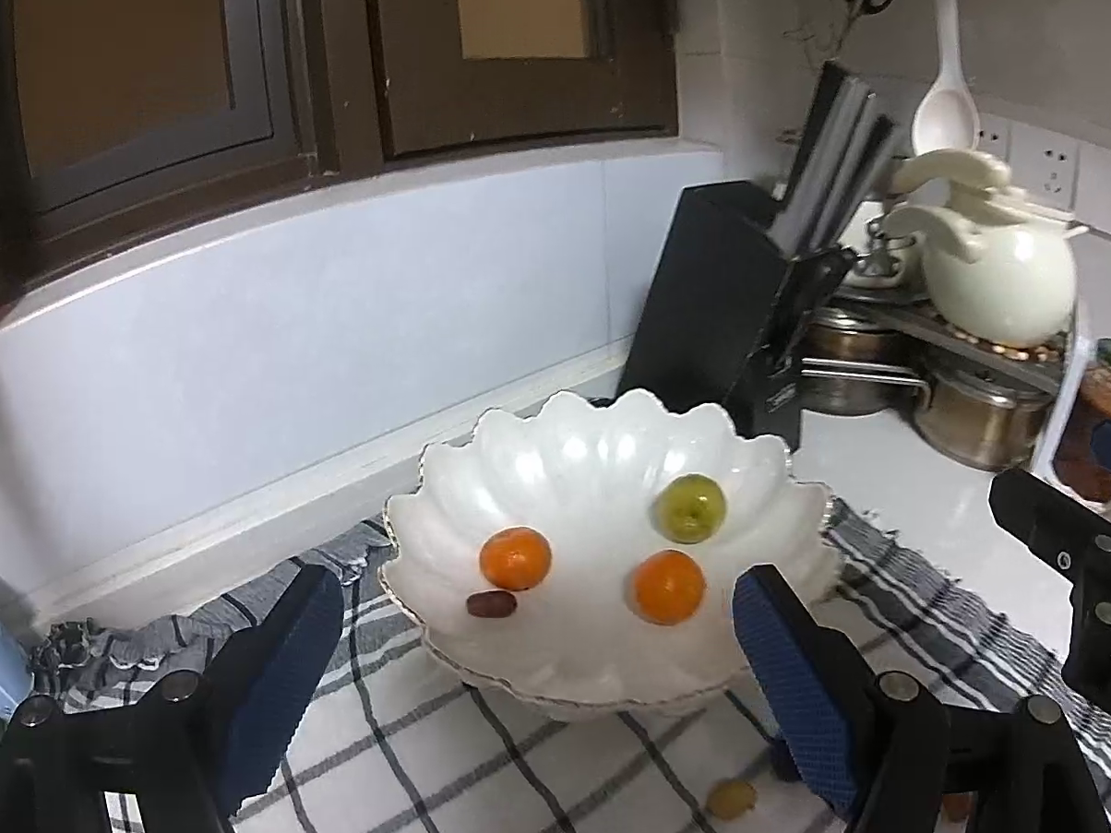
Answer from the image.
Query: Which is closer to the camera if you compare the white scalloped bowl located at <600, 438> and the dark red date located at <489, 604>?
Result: dark red date
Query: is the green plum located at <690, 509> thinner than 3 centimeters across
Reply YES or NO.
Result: NO
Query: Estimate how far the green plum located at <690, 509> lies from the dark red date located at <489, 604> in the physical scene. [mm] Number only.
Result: 148
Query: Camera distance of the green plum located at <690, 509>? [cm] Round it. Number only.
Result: 37
